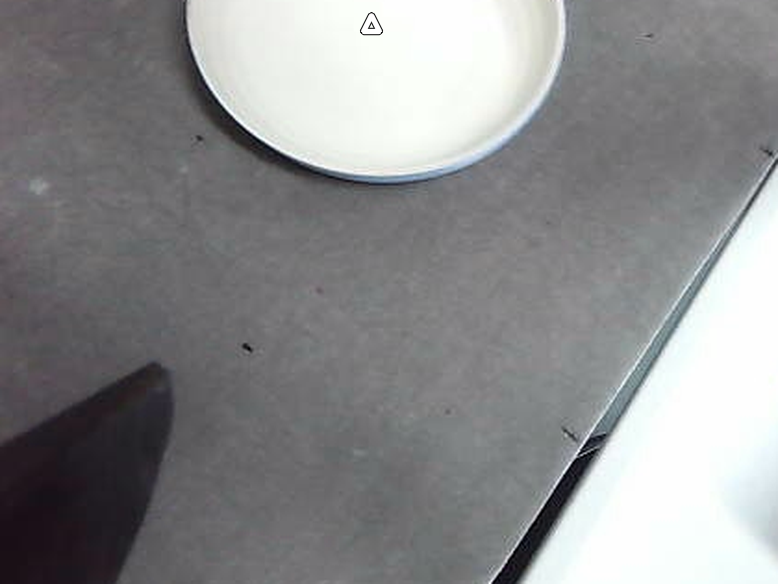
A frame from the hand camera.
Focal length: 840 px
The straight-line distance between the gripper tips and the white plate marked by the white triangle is 40.8 centimeters.
